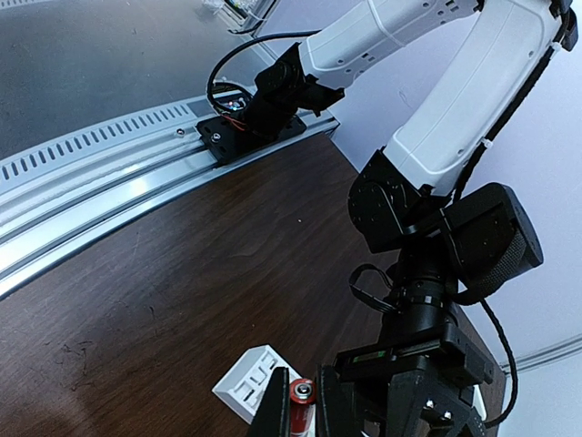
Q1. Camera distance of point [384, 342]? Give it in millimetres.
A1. 183

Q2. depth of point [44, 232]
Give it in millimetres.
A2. 215

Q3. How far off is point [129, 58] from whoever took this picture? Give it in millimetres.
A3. 369

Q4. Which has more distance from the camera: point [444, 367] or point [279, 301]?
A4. point [279, 301]

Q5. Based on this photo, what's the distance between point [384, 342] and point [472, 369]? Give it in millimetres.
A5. 60

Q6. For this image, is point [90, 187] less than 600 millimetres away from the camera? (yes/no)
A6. Yes

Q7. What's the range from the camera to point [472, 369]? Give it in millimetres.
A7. 141

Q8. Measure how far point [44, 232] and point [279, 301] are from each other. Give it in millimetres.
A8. 252

